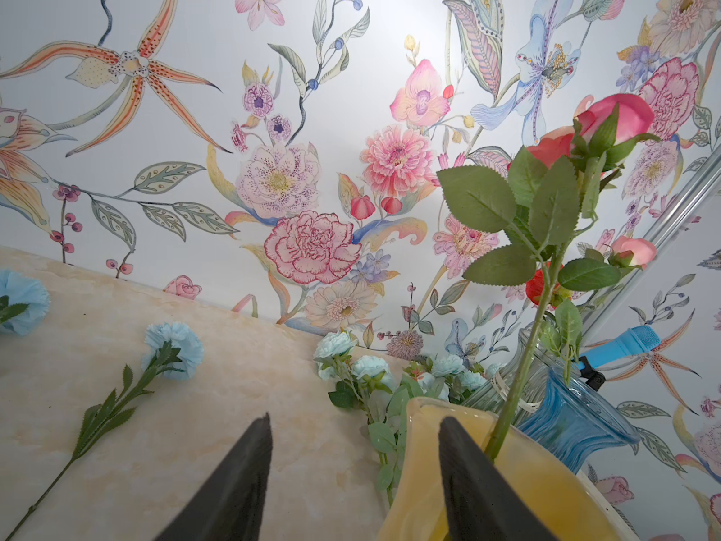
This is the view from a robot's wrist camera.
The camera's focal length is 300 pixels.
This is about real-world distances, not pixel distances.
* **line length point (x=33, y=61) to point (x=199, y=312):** 32.8 cm
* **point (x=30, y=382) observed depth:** 27.8 cm
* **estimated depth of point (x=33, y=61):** 31.8 cm
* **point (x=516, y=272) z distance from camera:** 23.4 cm
